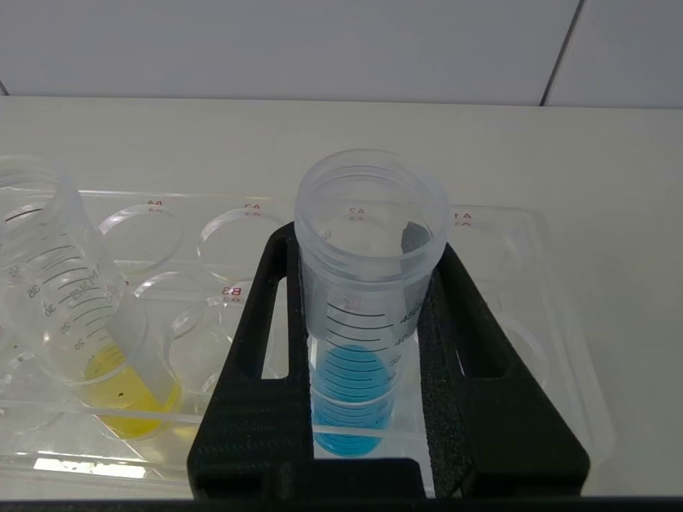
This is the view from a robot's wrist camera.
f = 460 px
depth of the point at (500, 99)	0.337 m
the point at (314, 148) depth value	0.304 m
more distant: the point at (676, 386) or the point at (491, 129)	the point at (491, 129)
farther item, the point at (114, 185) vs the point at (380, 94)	the point at (380, 94)
